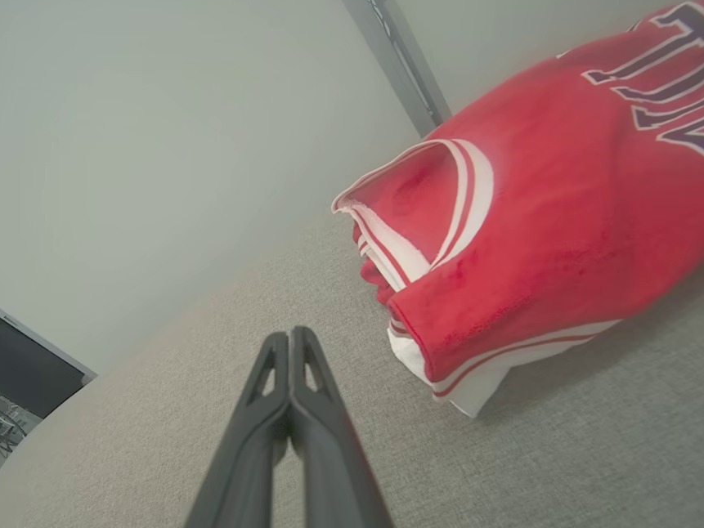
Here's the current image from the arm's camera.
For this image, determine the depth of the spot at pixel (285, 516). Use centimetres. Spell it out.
Twenty centimetres
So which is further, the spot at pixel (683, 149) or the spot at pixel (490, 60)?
The spot at pixel (490, 60)
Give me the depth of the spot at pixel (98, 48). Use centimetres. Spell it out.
Sixty-three centimetres
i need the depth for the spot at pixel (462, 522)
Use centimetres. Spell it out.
Seventeen centimetres
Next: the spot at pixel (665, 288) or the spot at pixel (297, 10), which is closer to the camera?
The spot at pixel (665, 288)
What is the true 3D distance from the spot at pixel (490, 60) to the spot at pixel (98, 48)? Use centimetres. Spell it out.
Sixty-five centimetres
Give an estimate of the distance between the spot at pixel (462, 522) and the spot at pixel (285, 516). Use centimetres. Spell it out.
Nine centimetres
